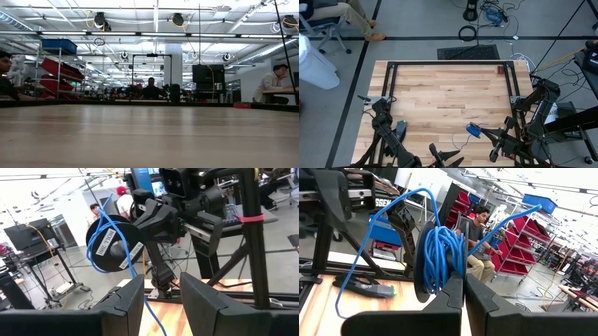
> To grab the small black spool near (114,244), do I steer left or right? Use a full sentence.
Horizontally, the small black spool near (114,244) is offset from the gripper to the left.
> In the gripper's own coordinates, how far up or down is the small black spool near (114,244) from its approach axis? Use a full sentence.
To line the gripper up with the small black spool near (114,244) in its own frame, it must move 3 mm up.
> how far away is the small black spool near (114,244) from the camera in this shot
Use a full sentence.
By my estimate, the small black spool near (114,244) is 181 mm from the camera.
